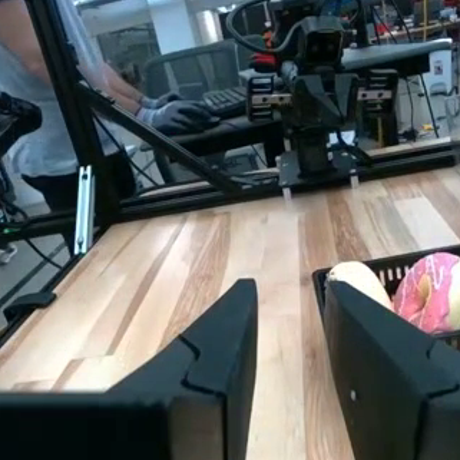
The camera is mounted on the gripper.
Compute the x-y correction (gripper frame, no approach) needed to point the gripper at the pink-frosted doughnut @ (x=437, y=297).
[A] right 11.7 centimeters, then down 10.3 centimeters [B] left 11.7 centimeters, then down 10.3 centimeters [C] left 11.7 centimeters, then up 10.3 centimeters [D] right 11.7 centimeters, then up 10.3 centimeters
[A]
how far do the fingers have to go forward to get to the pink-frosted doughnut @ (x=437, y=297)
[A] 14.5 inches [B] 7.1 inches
[B]
